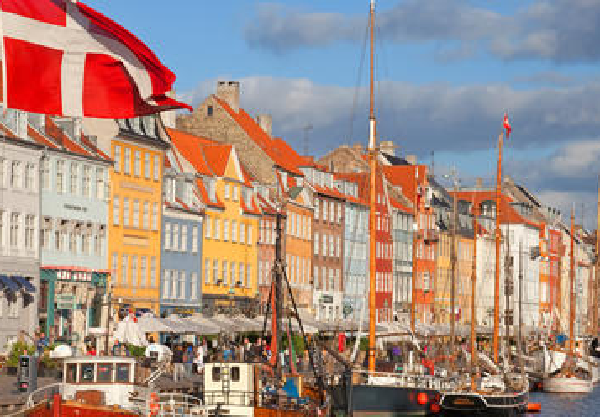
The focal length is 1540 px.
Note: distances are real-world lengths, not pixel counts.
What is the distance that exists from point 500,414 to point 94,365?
3407cm

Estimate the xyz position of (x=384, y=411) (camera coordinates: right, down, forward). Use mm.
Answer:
(3952, 9526, 72412)

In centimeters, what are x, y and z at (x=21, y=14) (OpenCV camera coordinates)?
(-327, -228, 1806)

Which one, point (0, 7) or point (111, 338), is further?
point (111, 338)

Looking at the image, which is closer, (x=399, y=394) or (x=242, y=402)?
(x=242, y=402)

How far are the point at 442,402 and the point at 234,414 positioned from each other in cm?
2144

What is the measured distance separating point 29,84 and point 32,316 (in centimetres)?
6237

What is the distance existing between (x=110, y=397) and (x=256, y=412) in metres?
10.5

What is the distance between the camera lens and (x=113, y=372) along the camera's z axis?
1818 inches

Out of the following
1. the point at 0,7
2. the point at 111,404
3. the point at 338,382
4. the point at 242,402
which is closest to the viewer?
the point at 0,7

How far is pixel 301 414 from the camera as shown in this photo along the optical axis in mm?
57807

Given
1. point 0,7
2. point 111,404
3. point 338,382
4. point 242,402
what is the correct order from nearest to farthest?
point 0,7, point 111,404, point 242,402, point 338,382

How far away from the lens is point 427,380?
76.6 meters

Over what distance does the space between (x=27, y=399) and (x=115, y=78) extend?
28857mm

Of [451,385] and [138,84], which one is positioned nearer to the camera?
[138,84]

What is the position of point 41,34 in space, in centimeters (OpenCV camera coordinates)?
(-308, -207, 1834)

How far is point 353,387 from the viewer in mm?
70036

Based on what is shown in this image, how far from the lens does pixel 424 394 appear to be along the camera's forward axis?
75112mm

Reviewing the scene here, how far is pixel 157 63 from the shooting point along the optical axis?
19360 millimetres

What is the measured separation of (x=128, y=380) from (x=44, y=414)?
3754 millimetres

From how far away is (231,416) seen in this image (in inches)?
2155

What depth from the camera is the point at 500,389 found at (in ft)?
255

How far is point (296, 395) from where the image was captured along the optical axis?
60.3 m
